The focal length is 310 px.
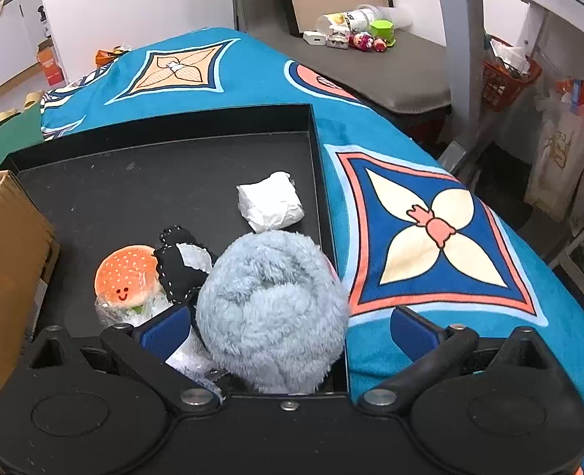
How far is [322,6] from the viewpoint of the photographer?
0.571 meters

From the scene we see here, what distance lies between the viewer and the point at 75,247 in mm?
234

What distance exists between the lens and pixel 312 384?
14.6 cm

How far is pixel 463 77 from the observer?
347 millimetres

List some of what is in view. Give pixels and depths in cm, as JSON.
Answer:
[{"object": "black tray", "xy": [163, 181], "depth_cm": 27.4}, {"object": "grey bench", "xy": [389, 77], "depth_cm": 46.1}]

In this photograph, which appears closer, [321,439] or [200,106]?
[321,439]

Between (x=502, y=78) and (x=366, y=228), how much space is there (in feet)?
1.256

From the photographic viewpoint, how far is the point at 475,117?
0.450 m

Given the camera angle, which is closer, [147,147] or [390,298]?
[390,298]

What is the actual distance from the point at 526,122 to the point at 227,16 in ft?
4.926

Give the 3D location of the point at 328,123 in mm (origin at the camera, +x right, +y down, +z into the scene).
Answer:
(39, -120, 313)

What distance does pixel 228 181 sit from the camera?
273 mm

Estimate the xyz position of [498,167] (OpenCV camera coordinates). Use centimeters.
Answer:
(45.9, -15.3, 57.0)

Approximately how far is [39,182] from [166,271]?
0.271 m

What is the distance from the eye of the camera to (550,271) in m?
0.224

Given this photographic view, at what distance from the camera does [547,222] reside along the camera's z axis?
0.486 meters

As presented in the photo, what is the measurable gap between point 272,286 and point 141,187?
19.5 centimetres

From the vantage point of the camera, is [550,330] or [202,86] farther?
[202,86]
